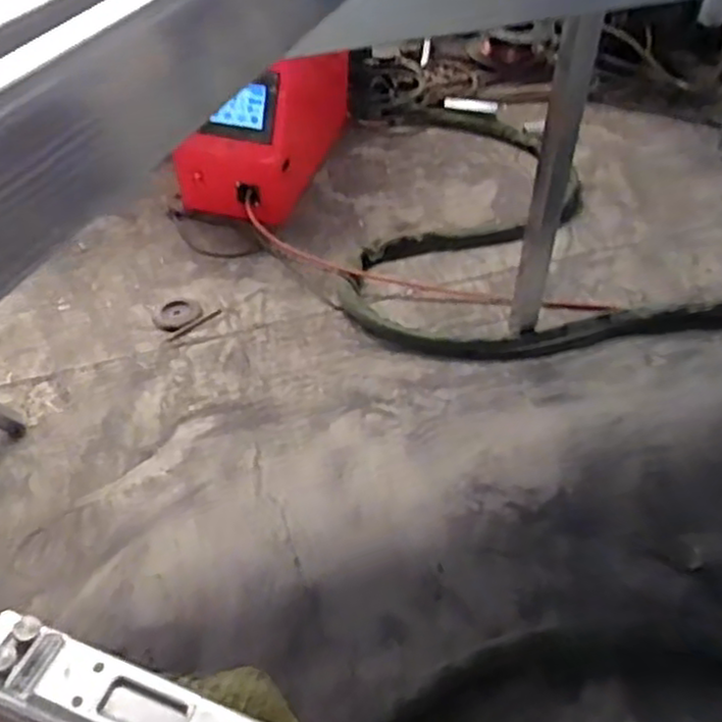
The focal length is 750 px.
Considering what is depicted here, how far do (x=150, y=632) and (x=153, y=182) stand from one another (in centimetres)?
110.8

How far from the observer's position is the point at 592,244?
5.611 ft

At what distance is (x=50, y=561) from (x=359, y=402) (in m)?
0.590

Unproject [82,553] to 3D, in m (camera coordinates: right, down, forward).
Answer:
(-0.419, 0.289, 1.120)

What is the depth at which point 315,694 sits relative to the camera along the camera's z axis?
0.989m

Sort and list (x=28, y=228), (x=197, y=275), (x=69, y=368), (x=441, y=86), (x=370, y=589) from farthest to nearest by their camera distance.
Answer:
(x=441, y=86)
(x=197, y=275)
(x=69, y=368)
(x=370, y=589)
(x=28, y=228)

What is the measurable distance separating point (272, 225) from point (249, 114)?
0.801ft

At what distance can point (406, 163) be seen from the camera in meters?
1.946

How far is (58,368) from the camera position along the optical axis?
1418 mm

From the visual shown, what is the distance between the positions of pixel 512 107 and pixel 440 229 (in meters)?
0.656

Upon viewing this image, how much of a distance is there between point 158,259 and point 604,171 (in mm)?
1185

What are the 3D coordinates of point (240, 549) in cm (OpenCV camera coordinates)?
(-18.5, 28.9, 114.3)

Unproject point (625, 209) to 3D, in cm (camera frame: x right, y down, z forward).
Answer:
(61.7, -35.3, 173.8)

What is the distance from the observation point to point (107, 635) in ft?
3.363

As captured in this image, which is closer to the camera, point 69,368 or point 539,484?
point 539,484

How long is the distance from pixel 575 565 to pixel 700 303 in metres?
0.727

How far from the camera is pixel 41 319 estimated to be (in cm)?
150.6

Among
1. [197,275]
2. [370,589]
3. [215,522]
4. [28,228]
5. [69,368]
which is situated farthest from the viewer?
[197,275]

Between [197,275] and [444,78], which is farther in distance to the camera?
[444,78]

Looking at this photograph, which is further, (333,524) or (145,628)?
(333,524)

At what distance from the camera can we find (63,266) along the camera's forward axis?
1.612 meters

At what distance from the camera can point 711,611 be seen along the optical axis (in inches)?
41.51

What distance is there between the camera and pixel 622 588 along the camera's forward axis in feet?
3.545
